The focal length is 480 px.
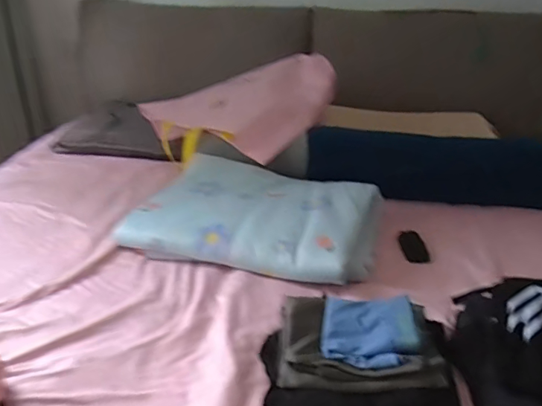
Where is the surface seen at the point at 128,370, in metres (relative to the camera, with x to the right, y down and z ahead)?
(-0.212, 0.250, 0.717)

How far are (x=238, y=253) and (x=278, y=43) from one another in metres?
1.130

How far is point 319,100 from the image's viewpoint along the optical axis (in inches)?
54.05

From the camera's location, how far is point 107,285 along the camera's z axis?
92.6 cm

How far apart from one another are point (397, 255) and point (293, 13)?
1.098 metres

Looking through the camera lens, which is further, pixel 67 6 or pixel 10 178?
pixel 67 6

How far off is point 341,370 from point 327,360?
2.5 centimetres

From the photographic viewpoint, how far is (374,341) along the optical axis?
27.28 inches

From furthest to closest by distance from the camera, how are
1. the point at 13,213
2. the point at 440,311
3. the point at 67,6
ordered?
1. the point at 67,6
2. the point at 13,213
3. the point at 440,311

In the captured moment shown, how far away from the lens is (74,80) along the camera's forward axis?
201.7cm

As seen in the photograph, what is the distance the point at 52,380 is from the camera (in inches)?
27.69

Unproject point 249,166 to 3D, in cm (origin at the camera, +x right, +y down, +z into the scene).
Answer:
(-5.4, -9.5, 123.0)

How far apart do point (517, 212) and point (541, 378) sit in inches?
26.00

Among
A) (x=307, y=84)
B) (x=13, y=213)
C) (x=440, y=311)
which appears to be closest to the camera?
(x=440, y=311)

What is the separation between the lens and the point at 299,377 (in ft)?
2.211

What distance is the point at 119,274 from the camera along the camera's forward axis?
964 millimetres

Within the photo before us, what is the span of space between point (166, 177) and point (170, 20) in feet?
1.764

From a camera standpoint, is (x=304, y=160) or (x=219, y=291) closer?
(x=219, y=291)

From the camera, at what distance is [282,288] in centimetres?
88.1

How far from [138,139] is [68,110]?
747 mm

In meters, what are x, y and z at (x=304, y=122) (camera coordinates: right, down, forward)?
(0.100, -0.237, 1.392)

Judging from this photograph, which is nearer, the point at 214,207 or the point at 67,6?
the point at 214,207

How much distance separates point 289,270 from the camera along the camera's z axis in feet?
2.973
